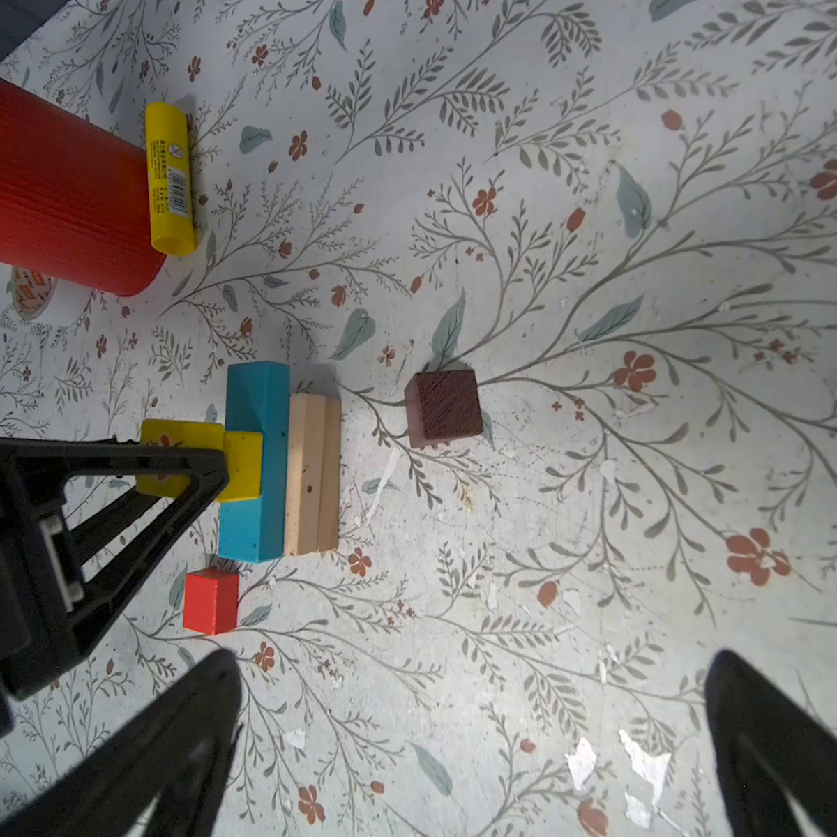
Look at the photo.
* **the red cube at (212, 585)_width (centimetres):** 3.3
* **Euclidean distance the yellow tube at (165, 123) to the red cube at (212, 585) (centimetres):** 29.2
